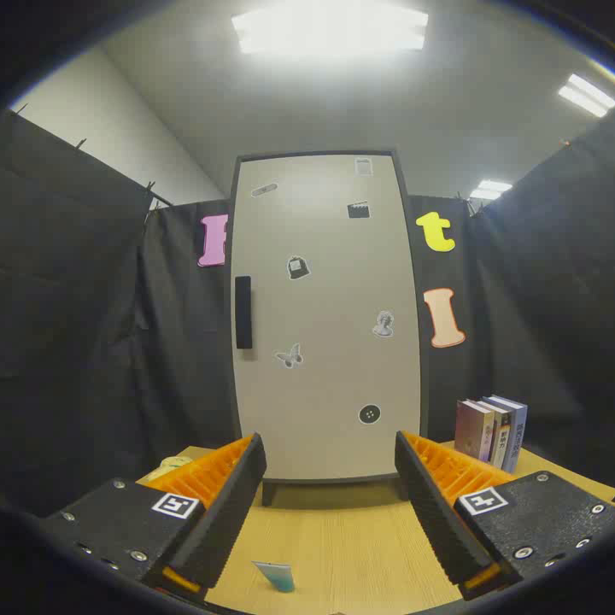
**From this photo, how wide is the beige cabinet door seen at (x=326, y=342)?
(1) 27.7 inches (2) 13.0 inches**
2

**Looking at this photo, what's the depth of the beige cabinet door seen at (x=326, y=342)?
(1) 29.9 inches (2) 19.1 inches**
2

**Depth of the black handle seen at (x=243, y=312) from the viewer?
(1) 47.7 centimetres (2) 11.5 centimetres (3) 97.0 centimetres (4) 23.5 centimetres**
1

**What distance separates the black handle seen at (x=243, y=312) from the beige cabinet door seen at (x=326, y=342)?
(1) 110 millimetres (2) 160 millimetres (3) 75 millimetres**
2

